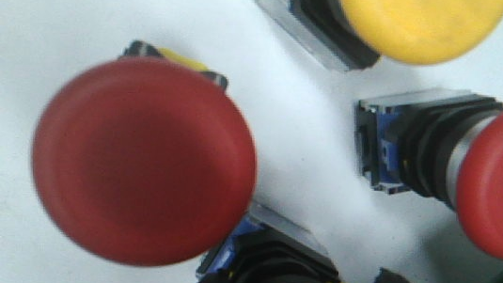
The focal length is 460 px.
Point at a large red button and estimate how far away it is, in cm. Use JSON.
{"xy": [145, 150], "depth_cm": 8.0}
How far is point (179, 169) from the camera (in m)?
0.08
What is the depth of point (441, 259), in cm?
19.8
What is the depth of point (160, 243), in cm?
8.5
